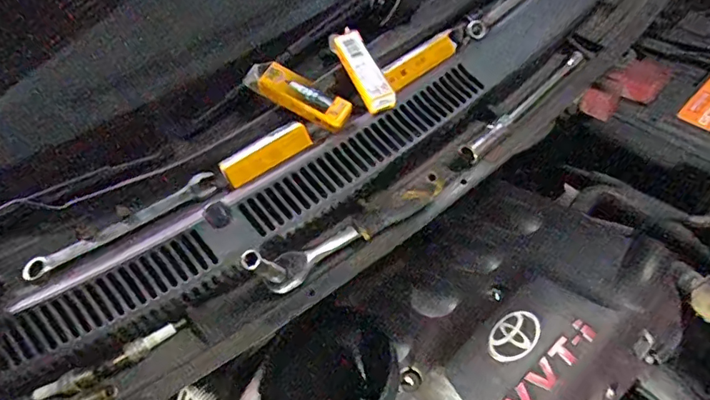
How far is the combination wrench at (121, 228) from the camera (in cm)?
45.5
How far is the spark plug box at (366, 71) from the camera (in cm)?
48.4
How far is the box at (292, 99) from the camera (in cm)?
47.3
